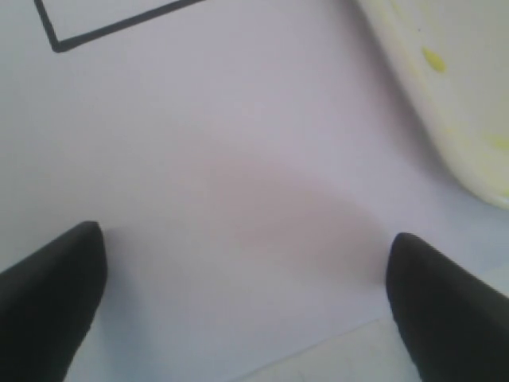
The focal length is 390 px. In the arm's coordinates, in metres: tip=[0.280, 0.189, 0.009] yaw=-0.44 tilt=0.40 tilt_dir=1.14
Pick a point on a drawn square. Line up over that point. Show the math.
Drawn square: at (110, 29)
Going straight down, the gripper lands at: (251, 271)
Offset right in the picture ≈ -0.050 m
Offset up in the picture ≈ 0.080 m
Picture right, in the arm's axes = (cos(yaw), sin(yaw)) = (cos(-0.44), sin(-0.44)) = (0.905, -0.426)
Picture up, in the arm's axes = (-sin(yaw), cos(yaw)) = (0.426, 0.905)
Move = offset right · picture right + offset up · picture up = -0.050 · (0.905, -0.426) + 0.080 · (0.426, 0.905) = (-0.011, 0.094) m
Goal = tip + move = (0.280, 0.189) + (-0.011, 0.094) = (0.269, 0.283) m
Distance to move = √((-0.011)² + 0.094²) = 0.095 m
Lined up to begin with (within 0.02 m)? 0.095 ≥ 0.02, so no
